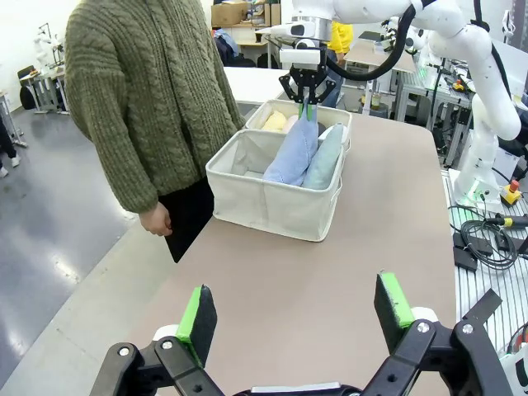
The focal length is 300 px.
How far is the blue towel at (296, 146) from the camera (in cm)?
66.2
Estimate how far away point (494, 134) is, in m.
0.790
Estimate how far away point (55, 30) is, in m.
3.883
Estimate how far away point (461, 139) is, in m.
2.293
